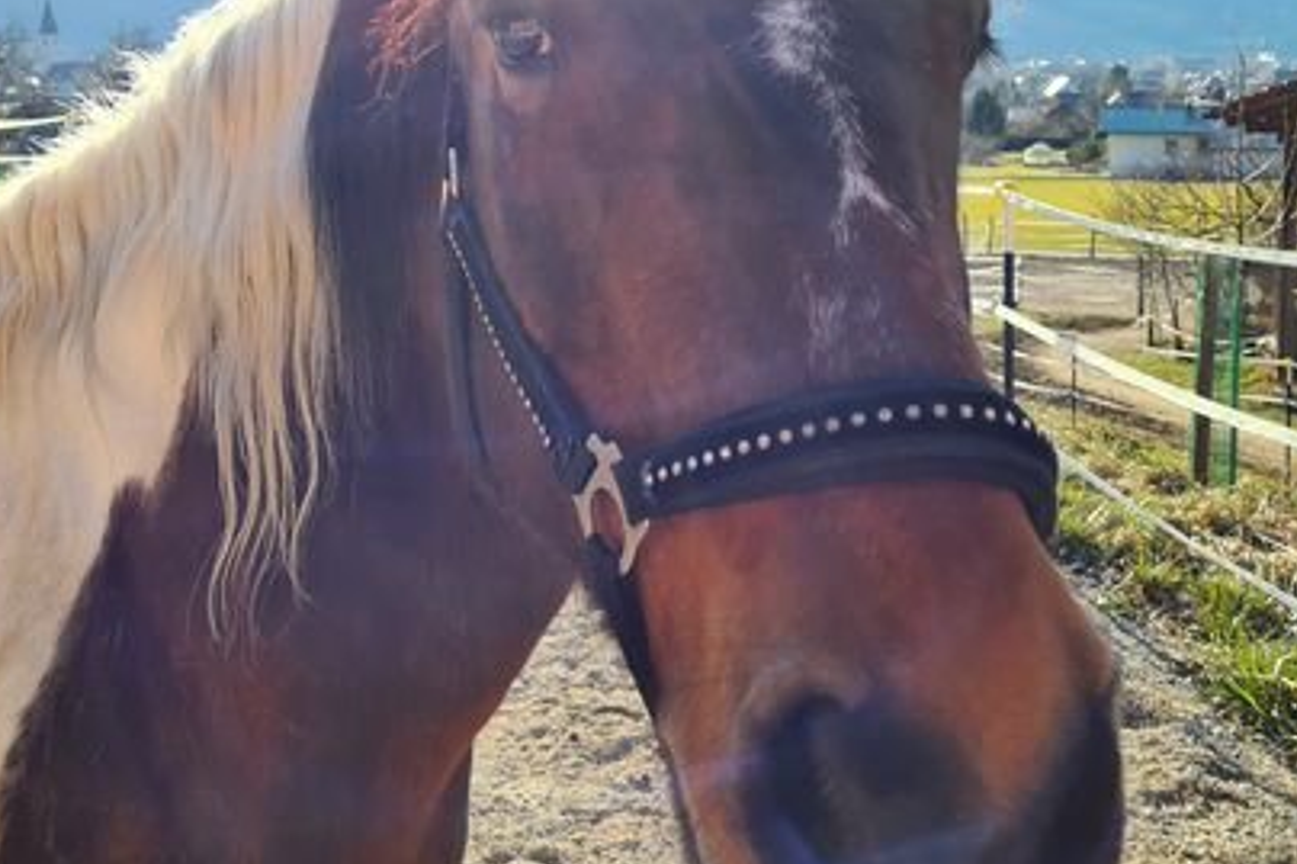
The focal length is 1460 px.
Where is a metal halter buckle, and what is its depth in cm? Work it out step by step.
Location: (618, 499)
Edge pixels: (592, 432), (627, 573)
Apparent size = √((627 − 592)² + (573 − 432)²) = 145 px
Actual size ≈ 6.0 cm
Distance from the camera = focal length × actual size ÷ apparent size = 1460 × 6.0 ÷ 145 = 60.4 cm
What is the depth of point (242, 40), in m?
0.781
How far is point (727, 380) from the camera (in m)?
0.571
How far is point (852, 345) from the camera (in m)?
0.559
